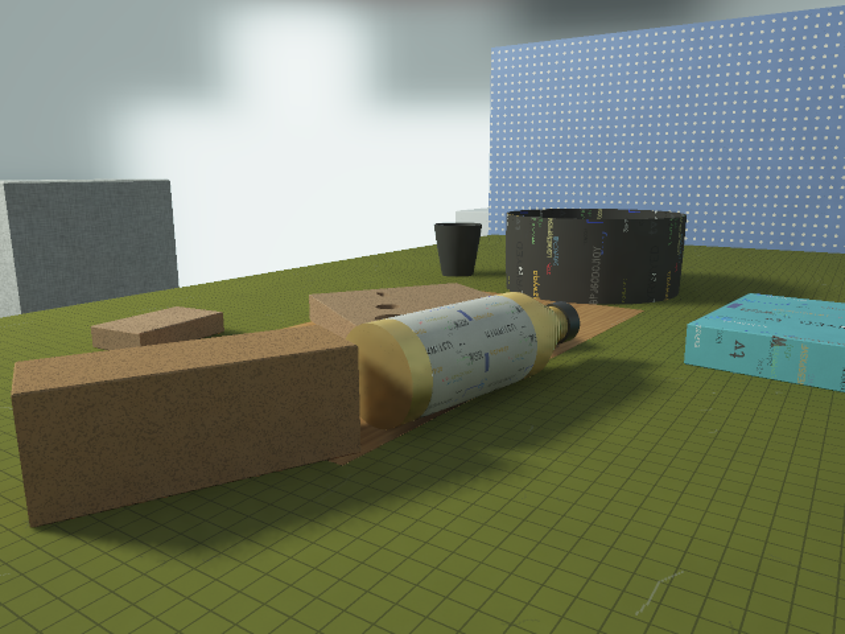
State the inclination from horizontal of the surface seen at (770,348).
Around 90 degrees.

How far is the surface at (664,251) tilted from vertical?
Around 1 degree.

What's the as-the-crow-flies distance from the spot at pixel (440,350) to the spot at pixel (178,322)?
Around 27.8 centimetres.

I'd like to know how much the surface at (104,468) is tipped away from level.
Around 90 degrees.

